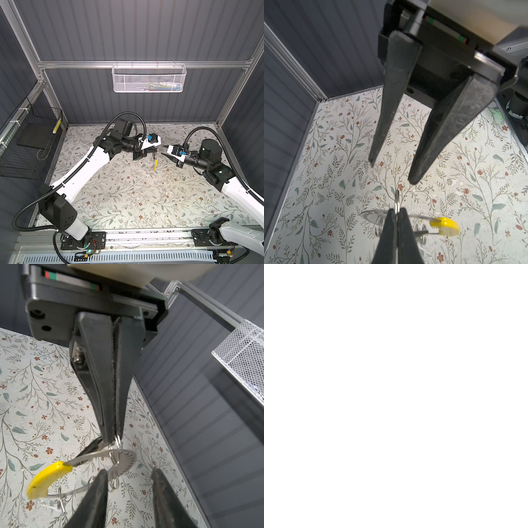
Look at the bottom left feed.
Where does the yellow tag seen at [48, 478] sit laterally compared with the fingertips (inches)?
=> Left by 2.5 inches.
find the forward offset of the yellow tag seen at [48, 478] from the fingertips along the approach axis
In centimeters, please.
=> 1.5 centimeters.
